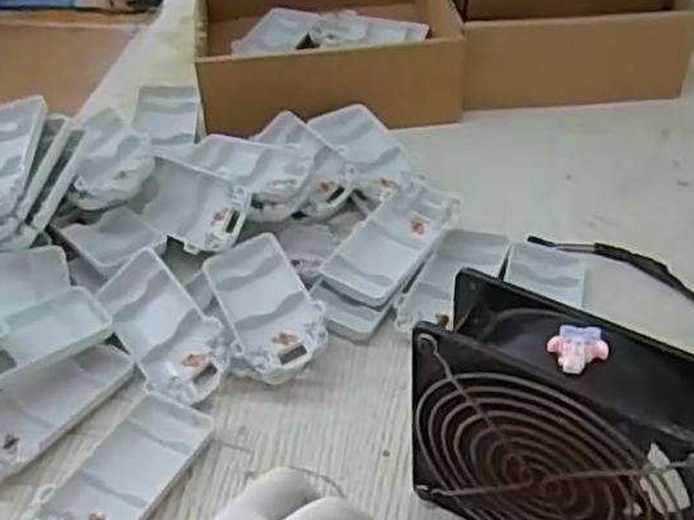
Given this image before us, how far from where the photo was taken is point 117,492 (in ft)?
1.363

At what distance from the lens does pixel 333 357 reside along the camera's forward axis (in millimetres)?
473

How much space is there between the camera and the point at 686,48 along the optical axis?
602 millimetres

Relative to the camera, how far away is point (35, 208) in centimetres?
49.1

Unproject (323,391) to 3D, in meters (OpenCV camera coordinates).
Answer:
(-0.013, 0.070, 0.457)

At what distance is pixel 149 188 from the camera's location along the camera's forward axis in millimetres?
540

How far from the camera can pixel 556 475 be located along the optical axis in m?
0.332

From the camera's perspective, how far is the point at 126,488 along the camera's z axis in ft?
1.372

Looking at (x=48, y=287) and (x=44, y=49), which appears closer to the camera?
(x=48, y=287)

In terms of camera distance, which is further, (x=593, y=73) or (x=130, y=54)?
(x=130, y=54)

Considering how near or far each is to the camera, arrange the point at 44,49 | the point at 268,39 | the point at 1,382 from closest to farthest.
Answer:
1. the point at 1,382
2. the point at 268,39
3. the point at 44,49

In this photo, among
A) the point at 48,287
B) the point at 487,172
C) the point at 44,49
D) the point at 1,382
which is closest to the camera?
the point at 1,382

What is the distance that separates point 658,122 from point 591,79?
0.057m

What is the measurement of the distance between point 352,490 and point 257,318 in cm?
10.9

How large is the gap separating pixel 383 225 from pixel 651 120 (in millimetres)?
231

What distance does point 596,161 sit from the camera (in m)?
0.583

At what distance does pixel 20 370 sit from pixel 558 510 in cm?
27.8

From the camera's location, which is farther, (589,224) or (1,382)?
(589,224)

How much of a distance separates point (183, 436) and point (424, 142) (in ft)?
0.858

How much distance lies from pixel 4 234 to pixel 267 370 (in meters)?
0.168

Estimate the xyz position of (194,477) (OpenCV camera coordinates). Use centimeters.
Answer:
(-7.5, 10.8, 42.2)

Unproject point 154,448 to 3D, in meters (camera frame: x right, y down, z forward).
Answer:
(-0.097, 0.095, 0.432)

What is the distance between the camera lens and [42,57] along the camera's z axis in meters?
0.795
